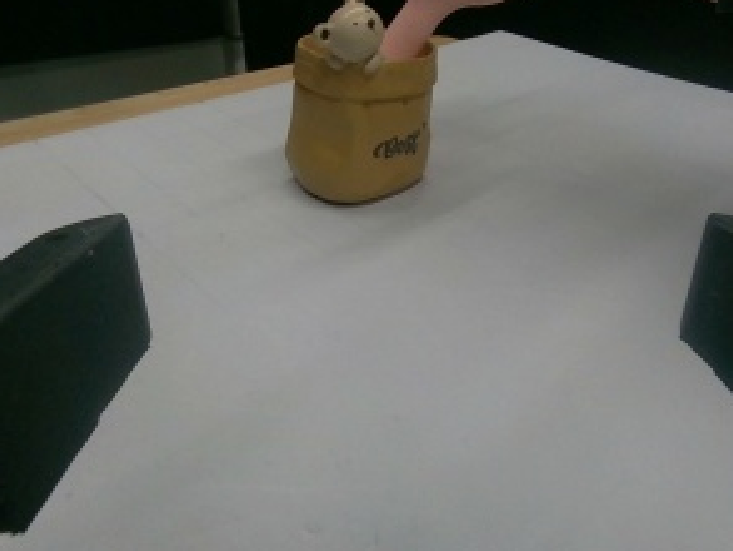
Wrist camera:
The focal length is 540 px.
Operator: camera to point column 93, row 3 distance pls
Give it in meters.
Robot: 1.529 m
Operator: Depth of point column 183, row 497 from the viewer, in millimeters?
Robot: 163 mm
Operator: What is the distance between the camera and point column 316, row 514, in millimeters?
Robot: 159 mm
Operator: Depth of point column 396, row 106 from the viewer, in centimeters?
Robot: 27.9 cm
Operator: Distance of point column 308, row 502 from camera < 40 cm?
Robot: Yep
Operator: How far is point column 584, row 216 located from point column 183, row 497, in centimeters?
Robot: 24.9 cm
